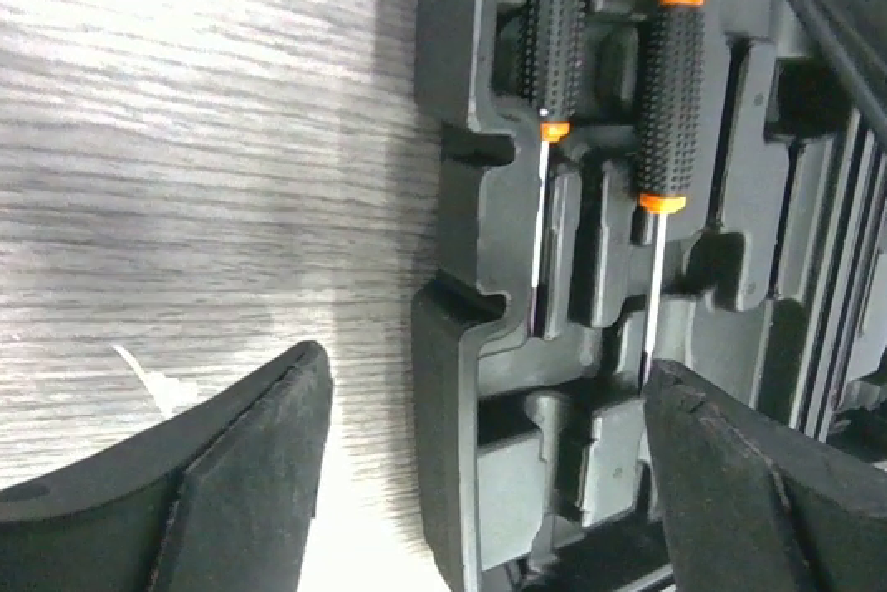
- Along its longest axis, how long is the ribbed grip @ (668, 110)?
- approx. 4.3 centimeters
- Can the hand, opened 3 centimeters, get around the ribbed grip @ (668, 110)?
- yes
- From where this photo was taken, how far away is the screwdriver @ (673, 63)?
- approx. 16.3 centimeters
